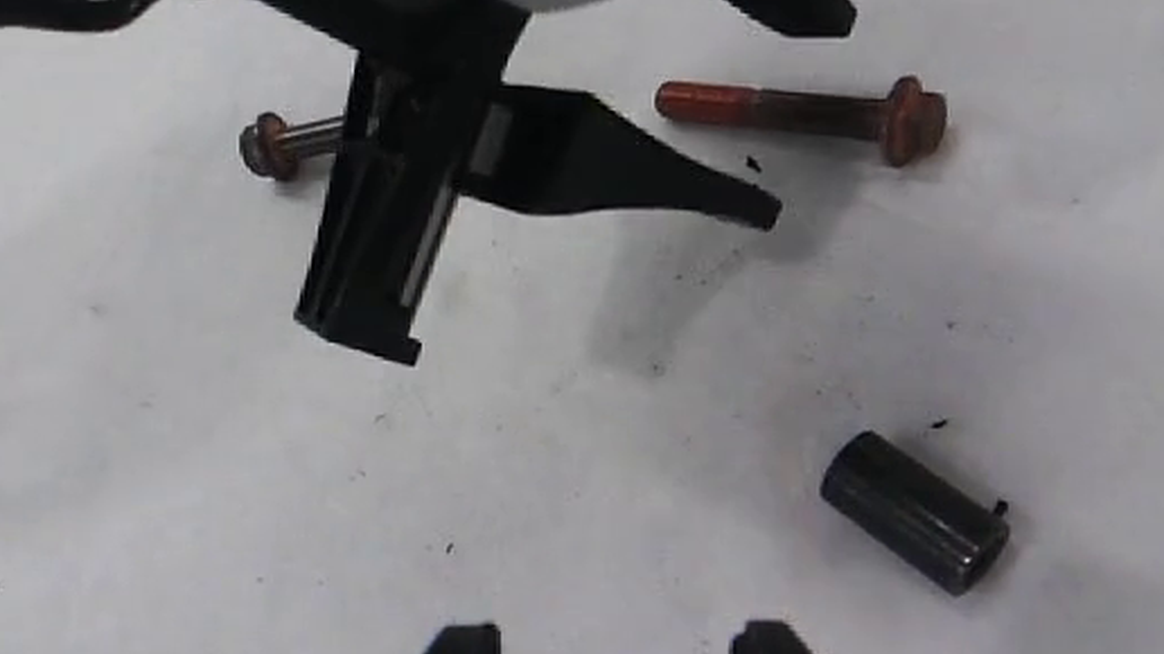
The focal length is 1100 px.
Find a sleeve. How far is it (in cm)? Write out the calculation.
Location: (914, 510)
Opposite edges: (838, 456), (995, 561)
Apparent size = √((995 − 838)² + (561 − 456)²) = 189 px
Physical size ≈ 3.6 cm
Distance from the camera = focal length × physical size ÷ apparent size = 1100 × 3.6 ÷ 189 = 21.0 cm
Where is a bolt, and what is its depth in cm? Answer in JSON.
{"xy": [804, 113], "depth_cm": 26.1}
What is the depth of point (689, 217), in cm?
27.4
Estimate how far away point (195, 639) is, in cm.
28.5
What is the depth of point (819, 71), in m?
0.275
